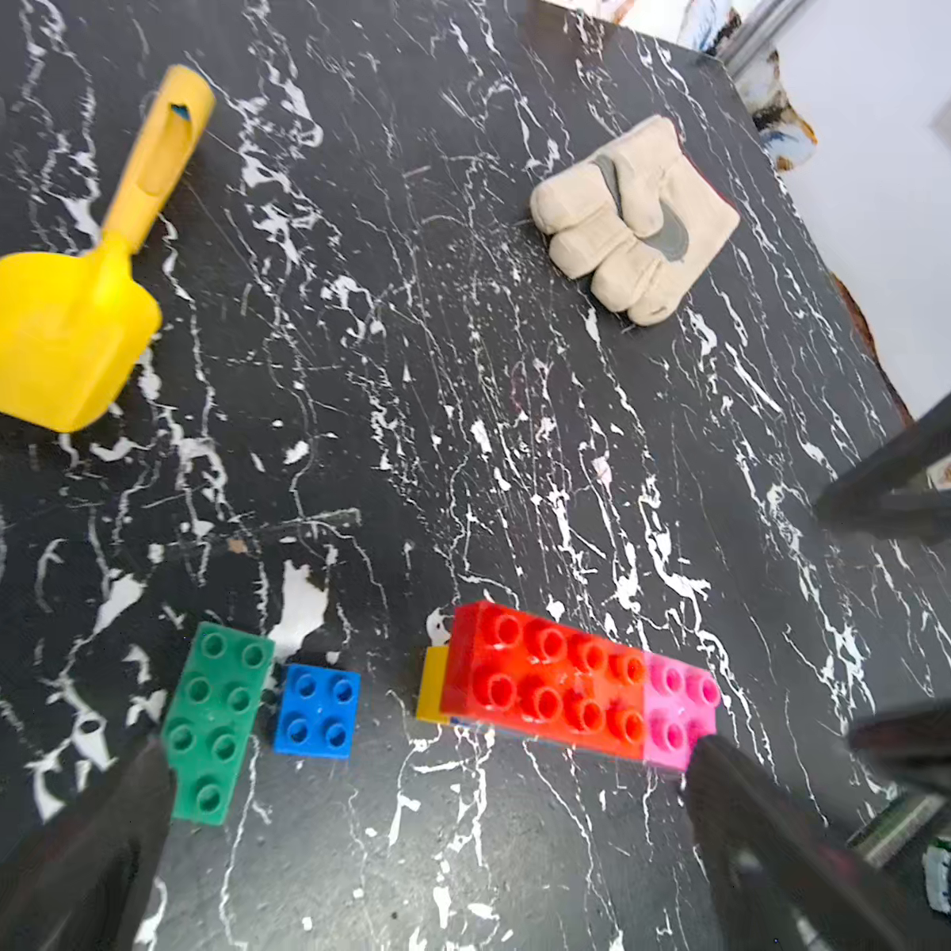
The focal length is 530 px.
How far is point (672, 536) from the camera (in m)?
0.362
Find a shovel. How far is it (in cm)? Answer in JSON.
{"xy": [35, 345], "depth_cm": 22.9}
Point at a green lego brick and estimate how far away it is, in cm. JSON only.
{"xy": [209, 721], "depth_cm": 20.3}
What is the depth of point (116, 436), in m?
0.240
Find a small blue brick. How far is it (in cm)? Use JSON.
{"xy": [315, 724], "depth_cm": 21.9}
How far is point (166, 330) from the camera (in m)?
0.265
